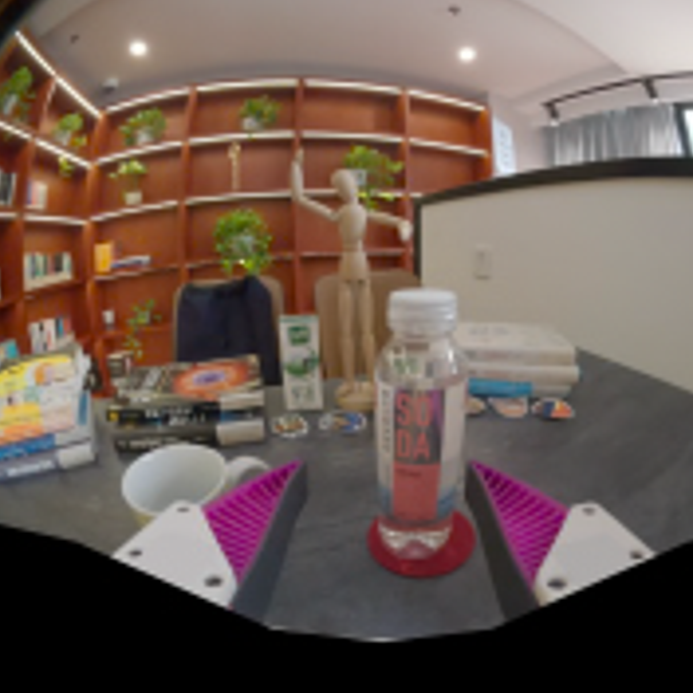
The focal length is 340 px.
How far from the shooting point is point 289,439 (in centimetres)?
40.2

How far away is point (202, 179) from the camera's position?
6.820ft

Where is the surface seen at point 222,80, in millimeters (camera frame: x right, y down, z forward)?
(-973, -1880, 1789)

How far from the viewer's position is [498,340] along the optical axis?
1.594ft

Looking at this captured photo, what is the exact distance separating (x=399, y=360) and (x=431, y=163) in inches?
107.25

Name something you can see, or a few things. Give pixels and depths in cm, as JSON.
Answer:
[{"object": "red coaster", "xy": [423, 565], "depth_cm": 20.7}]

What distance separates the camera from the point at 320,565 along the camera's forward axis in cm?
22.0

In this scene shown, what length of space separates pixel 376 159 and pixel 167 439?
7.276 feet

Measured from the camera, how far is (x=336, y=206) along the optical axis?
91.15 inches

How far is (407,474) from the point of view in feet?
0.602

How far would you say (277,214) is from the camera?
7.430ft

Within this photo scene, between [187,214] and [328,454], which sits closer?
[328,454]

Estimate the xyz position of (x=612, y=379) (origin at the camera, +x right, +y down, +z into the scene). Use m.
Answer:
(0.469, 0.068, 0.477)

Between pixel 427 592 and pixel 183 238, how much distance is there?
7.888ft

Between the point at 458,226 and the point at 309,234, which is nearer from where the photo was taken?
the point at 458,226

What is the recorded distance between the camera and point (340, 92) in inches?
81.64

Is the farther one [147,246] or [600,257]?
[147,246]

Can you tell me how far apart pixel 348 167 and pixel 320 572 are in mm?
2378
